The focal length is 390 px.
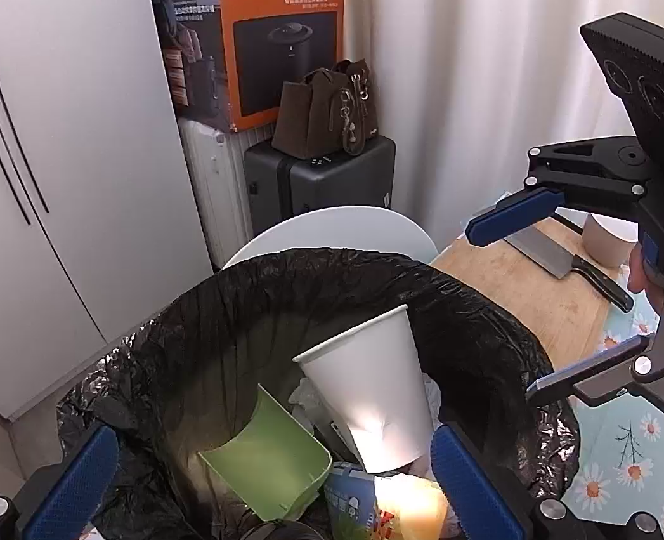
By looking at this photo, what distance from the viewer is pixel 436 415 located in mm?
263

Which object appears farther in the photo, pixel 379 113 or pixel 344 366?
pixel 379 113

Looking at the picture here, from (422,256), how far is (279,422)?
1.155 ft

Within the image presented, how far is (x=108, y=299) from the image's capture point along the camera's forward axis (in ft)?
3.805

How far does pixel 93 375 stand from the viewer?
169 mm

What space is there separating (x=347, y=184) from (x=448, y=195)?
12.64 inches

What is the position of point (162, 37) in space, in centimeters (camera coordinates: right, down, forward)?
(-46.7, -71.8, 94.2)

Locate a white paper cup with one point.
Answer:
(369, 386)

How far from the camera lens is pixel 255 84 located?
0.934 meters

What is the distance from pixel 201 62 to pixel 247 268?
89.6cm

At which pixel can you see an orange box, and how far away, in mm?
(267, 25), 850 mm

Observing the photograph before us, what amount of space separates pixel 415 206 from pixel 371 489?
1.108 meters

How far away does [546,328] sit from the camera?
439 millimetres

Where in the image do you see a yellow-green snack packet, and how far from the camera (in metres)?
[388, 532], 0.200 metres

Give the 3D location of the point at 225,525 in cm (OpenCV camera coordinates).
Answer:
(-8.0, 20.5, 25.8)

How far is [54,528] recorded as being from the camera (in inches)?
2.15

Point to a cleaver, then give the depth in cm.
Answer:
(566, 263), 52.5 cm

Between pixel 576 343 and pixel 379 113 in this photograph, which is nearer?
pixel 576 343

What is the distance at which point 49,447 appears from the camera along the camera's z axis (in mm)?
952

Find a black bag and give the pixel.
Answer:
[496, 310]

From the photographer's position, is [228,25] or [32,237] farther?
[32,237]

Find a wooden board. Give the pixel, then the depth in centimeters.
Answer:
(527, 285), 49.5 centimeters

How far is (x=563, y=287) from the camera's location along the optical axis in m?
0.497
